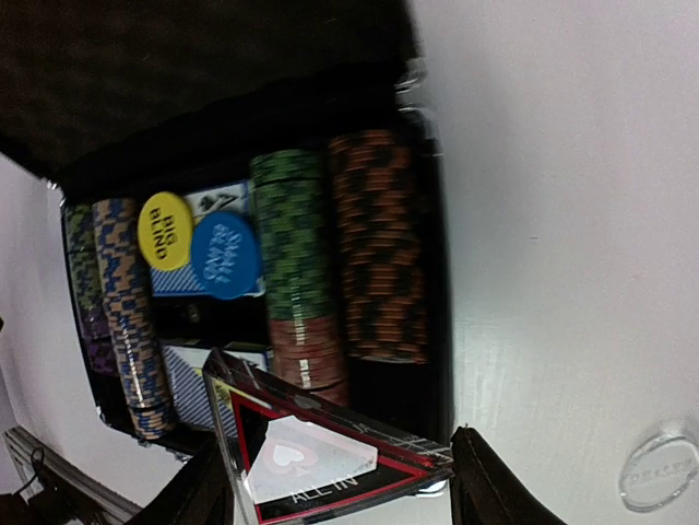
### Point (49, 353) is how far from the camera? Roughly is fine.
Its depth is about 36cm.

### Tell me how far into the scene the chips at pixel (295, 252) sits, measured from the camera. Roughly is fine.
Somewhere near 18cm.

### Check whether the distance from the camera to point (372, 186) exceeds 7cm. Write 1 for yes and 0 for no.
1

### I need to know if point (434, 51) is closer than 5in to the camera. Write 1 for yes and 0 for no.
0

